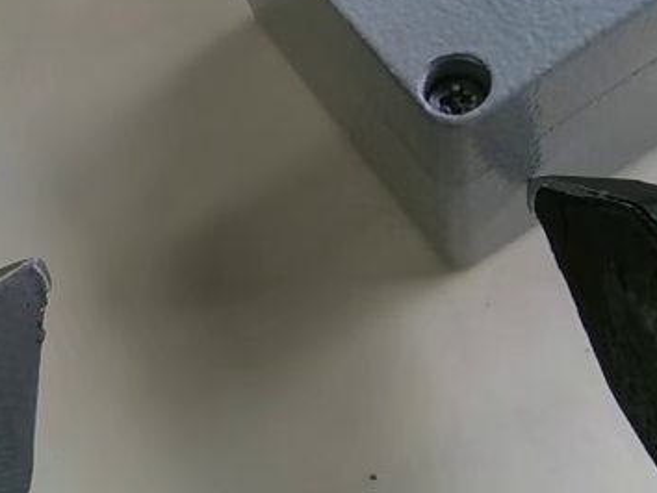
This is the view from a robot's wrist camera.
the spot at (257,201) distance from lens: 5.3 inches
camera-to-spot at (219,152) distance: 5.4 inches
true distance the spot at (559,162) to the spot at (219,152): 2.5 inches
